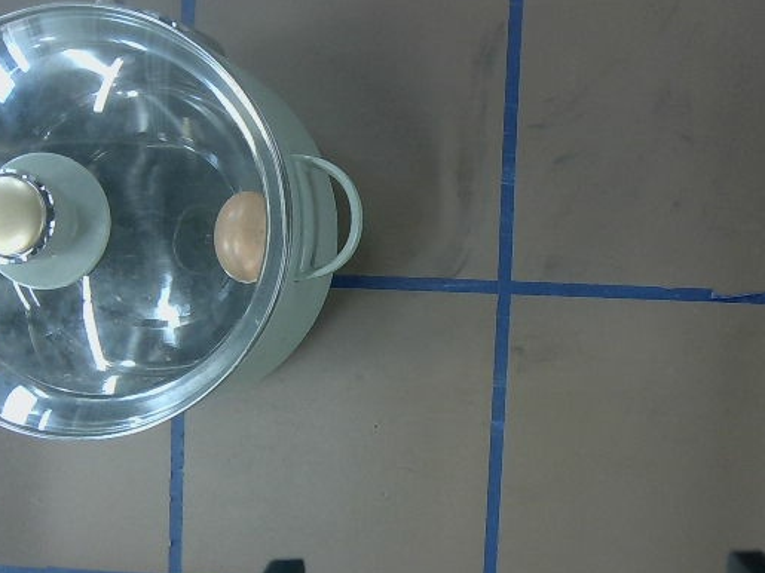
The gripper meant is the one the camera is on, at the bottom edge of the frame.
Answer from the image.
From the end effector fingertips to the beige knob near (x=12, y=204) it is 11 in.
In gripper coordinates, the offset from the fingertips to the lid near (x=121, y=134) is 9 in to the left, 6 in up and 12 in forward.
